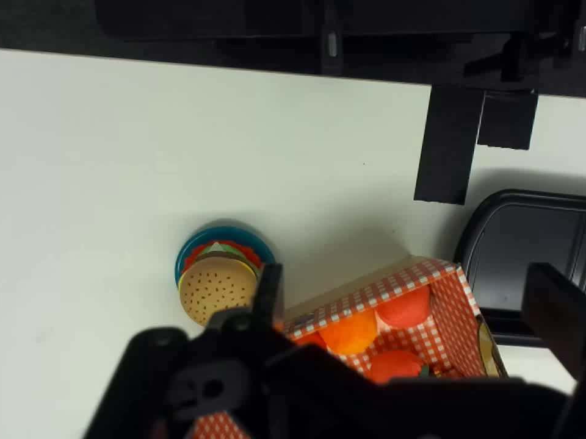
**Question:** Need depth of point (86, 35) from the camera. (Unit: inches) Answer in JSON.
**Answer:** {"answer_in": 40.8}

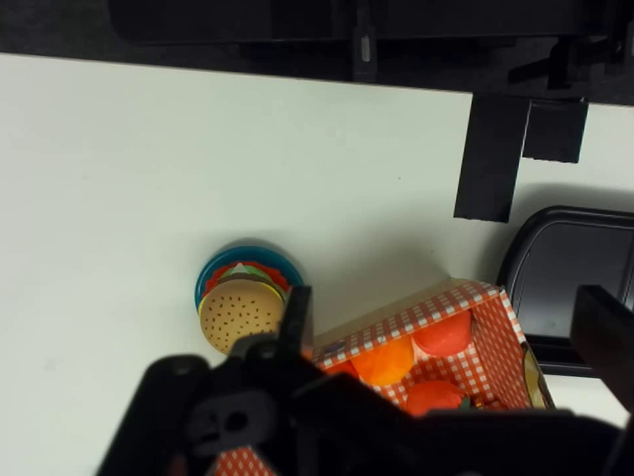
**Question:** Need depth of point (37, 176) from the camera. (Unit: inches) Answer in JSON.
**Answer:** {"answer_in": 17.0}

